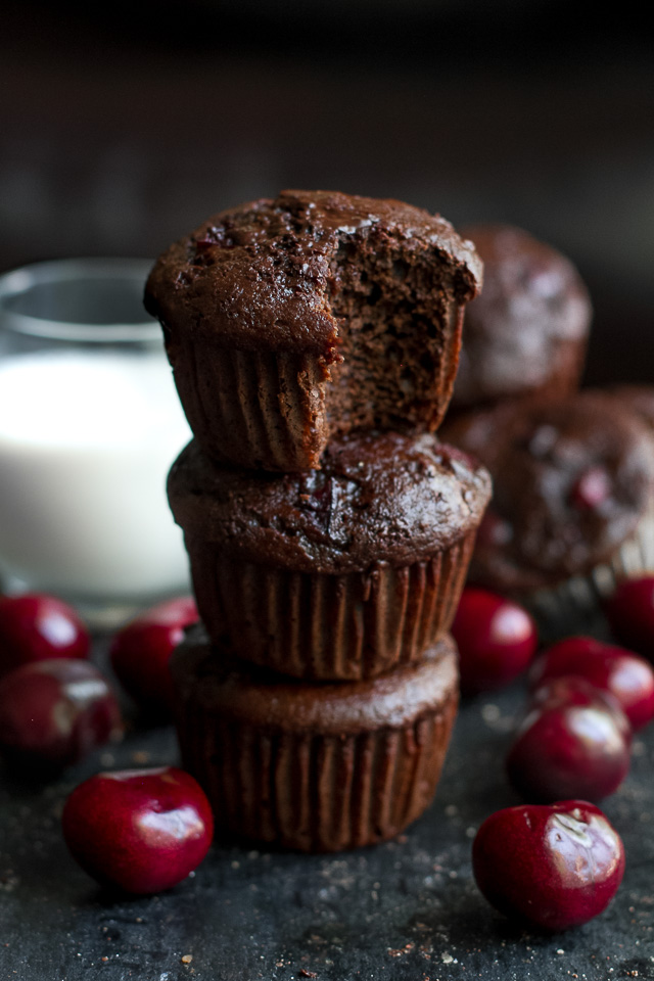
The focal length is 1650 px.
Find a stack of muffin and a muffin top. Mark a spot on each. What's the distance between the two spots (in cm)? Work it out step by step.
Stack of muffin: at (320, 509), depth ≈ 32.0 cm
Muffin top: at (289, 268), depth ≈ 30.8 cm
Offset across the image ≈ 4.5 cm
Depth offset = 32.0 - 30.8 = 1.2 cm
Total distance = √(offset across the image² + depth offset²) = √(4.5² + 1.2²) = 4.7 cm
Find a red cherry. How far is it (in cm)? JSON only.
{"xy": [138, 828], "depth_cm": 31.3}
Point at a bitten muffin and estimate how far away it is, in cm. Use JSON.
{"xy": [311, 323], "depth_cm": 30.4}
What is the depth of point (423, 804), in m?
0.356
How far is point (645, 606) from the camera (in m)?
0.410
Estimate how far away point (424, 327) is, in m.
0.328
